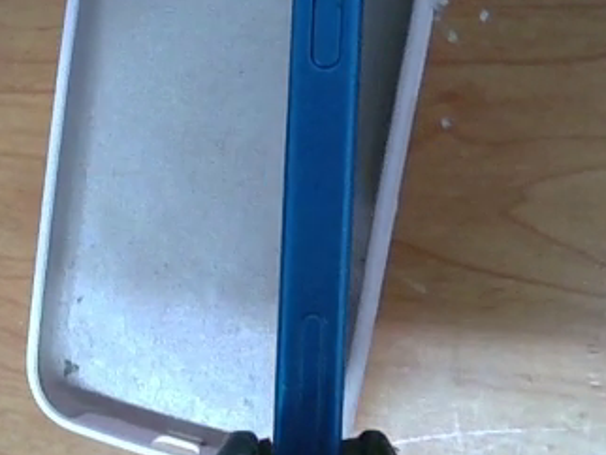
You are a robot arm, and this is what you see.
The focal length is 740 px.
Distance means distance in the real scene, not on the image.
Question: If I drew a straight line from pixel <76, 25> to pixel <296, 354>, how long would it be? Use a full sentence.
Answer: Taking depth into account, pixel <76, 25> and pixel <296, 354> are 4.5 inches apart.

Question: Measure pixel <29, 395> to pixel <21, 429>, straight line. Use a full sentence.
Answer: The 3D distance between pixel <29, 395> and pixel <21, 429> comes to 0.4 inches.

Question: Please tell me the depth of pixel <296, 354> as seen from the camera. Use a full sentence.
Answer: From the viewpoint of this photo, pixel <296, 354> is 3.1 inches away.

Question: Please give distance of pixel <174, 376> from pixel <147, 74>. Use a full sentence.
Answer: Between pixel <174, 376> and pixel <147, 74>, the distance is 2.7 inches.

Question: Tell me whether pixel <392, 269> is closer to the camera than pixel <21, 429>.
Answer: yes

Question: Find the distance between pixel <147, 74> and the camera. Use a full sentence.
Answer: Looking through the camera, pixel <147, 74> is about 6.4 inches away.

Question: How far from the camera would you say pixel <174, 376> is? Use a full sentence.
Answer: Pixel <174, 376> is at a depth of 6.8 inches.

